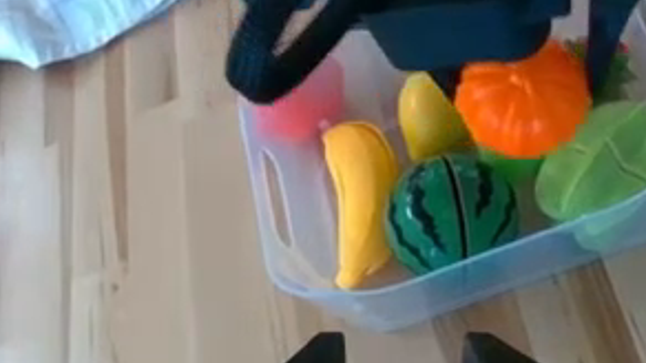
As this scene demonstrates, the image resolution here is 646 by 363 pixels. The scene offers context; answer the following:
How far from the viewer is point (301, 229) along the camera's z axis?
40.0 centimetres

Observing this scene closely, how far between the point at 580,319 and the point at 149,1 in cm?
39.5

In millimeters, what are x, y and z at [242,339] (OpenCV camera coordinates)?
(-44, 87, 391)

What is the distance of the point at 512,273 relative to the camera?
1.074ft

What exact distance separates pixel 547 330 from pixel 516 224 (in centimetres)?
5.2

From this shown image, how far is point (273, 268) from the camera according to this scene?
38.3 cm

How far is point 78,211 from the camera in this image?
0.491 m

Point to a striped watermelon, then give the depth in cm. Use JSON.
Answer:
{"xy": [452, 209], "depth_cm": 32.3}

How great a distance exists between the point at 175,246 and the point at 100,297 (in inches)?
2.26

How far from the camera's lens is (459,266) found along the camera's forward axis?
30.9cm

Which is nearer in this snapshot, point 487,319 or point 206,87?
point 487,319

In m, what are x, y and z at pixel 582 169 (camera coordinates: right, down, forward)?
(0.112, -0.005, 0.305)

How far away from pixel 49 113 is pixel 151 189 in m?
0.132

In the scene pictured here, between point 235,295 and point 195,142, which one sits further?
point 195,142

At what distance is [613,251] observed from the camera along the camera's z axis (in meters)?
0.333

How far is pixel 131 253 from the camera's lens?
45.5cm

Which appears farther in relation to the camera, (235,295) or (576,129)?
(235,295)

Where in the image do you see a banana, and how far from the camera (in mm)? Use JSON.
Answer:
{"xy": [357, 206], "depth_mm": 350}

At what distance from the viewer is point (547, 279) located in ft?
1.121

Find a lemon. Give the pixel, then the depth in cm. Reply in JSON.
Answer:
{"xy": [428, 111], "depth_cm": 36.2}
